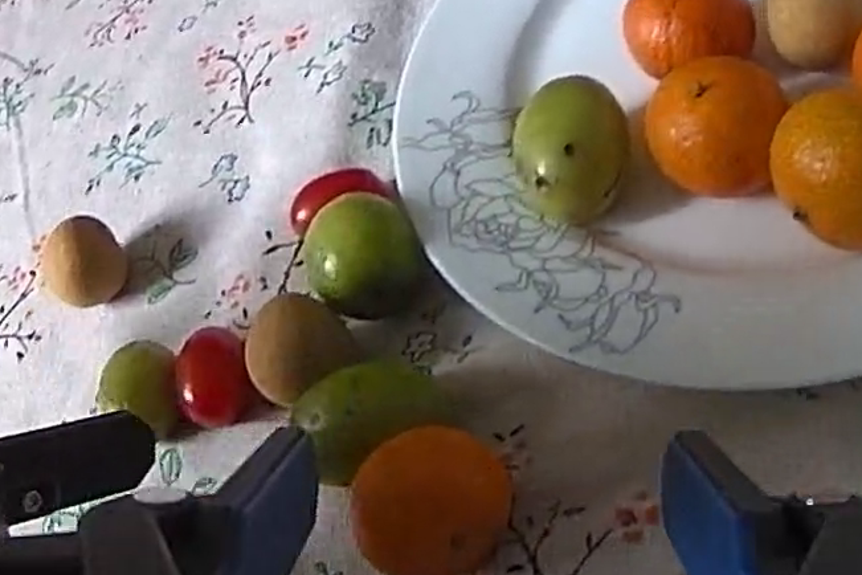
### To centre the green fruit at 567,133 in the photo, should the camera be panned right or left?
right

### If a cloth is pulled across the picture starting from the right edge, which gets covered first: the small tan fruit at 82,257 or the orange at 846,156?
the orange

### With pixel rows counted downward from the top edge, which has the smaller row number, the small tan fruit at 82,257 or the green fruit at 567,133?
the green fruit

### If the orange at 846,156 and the green fruit at 567,133 were packed in a box in reverse order from how the photo shows them, which side would the green fruit at 567,133 be on, right or left?
right

